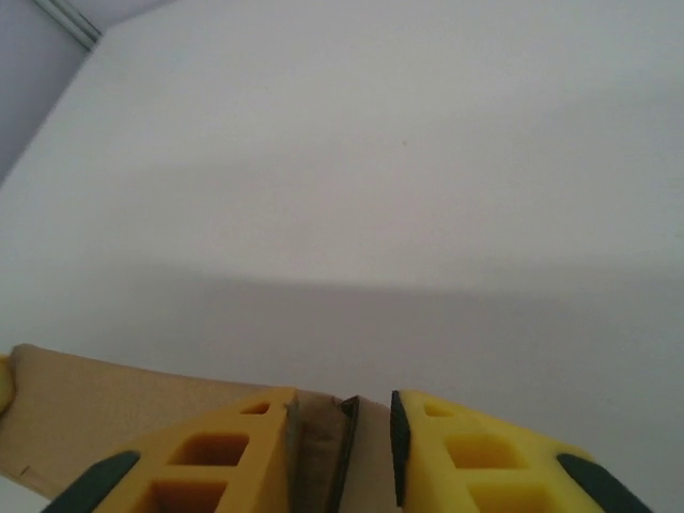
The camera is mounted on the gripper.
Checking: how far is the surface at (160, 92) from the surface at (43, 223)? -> Looks like 7.7 inches.
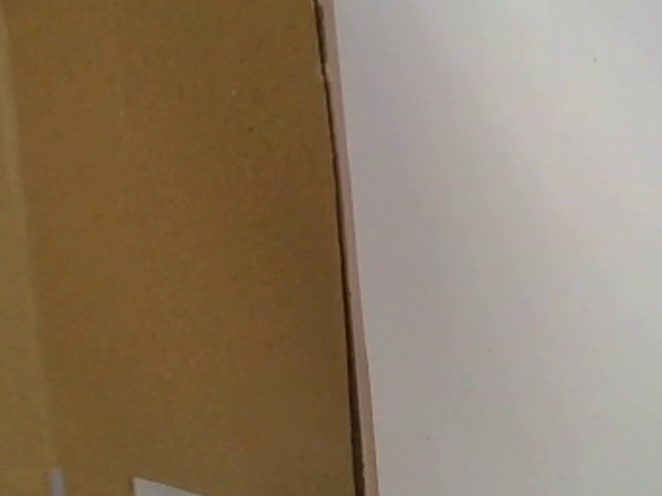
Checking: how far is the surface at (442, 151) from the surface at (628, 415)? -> Looks like 5.5 inches.
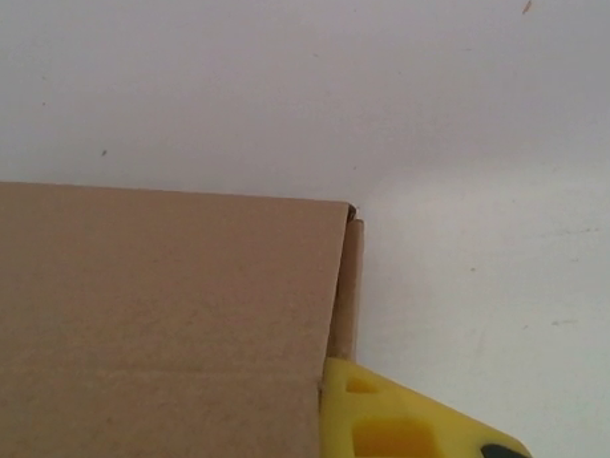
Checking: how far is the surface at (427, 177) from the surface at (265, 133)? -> Looks like 2.5 inches.
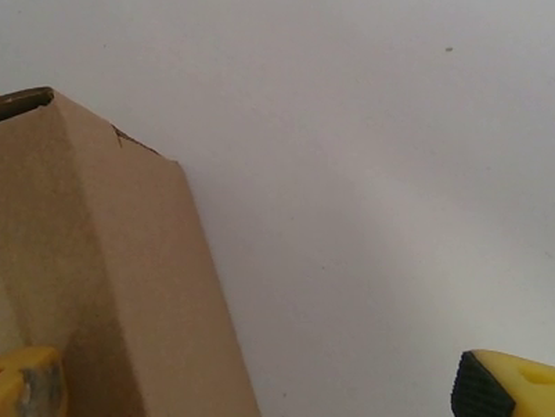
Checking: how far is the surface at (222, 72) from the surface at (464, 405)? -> Looks like 5.6 inches.
